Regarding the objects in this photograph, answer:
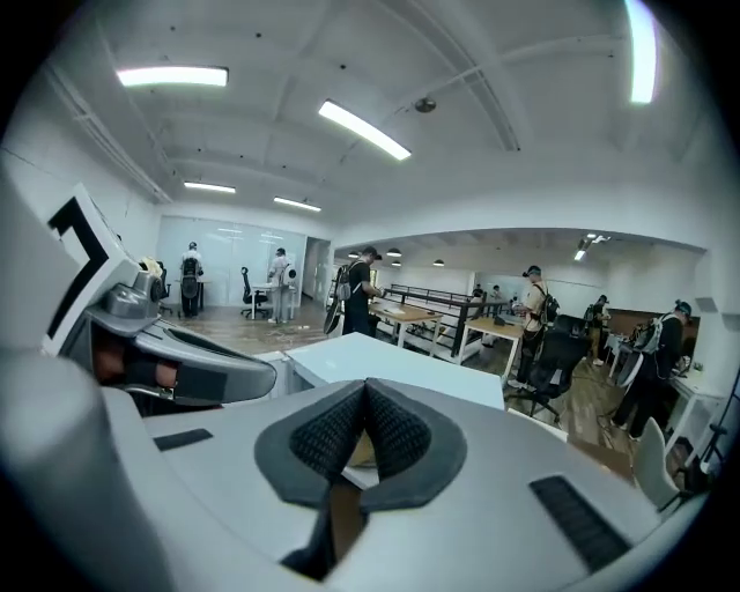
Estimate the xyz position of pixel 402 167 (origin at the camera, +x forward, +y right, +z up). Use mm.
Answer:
(2981, 695, 2525)

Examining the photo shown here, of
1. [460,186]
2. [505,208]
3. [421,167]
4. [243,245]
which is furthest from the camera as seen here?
[243,245]

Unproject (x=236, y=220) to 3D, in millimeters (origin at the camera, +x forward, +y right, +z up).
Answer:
(3864, -3589, 2003)

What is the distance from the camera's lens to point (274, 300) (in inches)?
138.42

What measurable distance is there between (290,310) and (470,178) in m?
4.416

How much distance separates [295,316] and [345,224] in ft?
10.060

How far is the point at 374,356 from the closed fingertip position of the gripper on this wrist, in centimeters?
33.4

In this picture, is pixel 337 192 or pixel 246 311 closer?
pixel 246 311

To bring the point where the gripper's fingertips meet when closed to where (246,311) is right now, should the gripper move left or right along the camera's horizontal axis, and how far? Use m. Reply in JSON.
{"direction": "left", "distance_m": 3.008}

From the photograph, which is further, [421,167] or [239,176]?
[239,176]

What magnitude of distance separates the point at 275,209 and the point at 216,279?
2561 mm

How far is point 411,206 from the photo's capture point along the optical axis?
3208 millimetres

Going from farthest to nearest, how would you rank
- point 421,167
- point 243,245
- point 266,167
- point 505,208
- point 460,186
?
1. point 243,245
2. point 266,167
3. point 421,167
4. point 460,186
5. point 505,208

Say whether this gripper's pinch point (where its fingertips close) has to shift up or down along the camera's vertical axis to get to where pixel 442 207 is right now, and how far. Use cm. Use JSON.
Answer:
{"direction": "up", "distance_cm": 153.7}

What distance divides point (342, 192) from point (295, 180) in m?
1.307

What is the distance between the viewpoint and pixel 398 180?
3.391 metres

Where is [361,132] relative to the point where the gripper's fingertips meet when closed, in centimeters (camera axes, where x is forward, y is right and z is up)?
(136.7, -6.6, 179.4)

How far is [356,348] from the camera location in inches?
18.12

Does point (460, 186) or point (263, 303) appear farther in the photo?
point (263, 303)

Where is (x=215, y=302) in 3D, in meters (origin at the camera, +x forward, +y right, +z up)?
(3.846, -4.164, -0.241)

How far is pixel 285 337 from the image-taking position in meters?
2.904

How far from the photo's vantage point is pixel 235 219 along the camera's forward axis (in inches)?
151.28

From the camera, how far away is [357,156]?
2.894m

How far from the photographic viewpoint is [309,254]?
5817 mm

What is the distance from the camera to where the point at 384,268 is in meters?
6.207

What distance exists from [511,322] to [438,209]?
2.287 meters

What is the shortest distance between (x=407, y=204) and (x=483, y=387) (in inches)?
143.31
